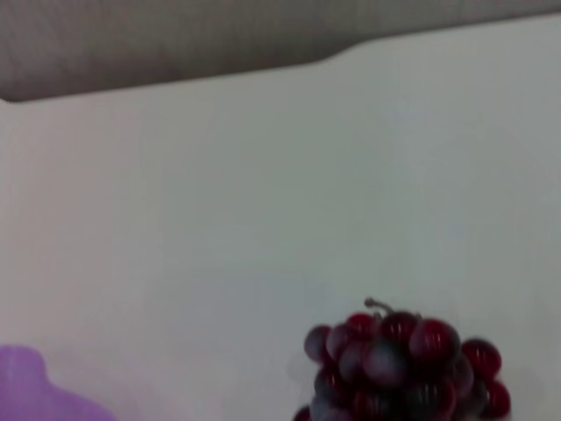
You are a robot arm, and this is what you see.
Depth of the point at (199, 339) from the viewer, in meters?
~0.308 m
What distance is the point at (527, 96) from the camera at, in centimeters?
~40.2 cm
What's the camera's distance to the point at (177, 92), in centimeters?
~51.3 cm
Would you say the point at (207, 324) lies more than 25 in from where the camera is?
No
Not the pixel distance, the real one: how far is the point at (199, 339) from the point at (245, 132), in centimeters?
~19.9 cm
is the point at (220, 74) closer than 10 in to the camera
No
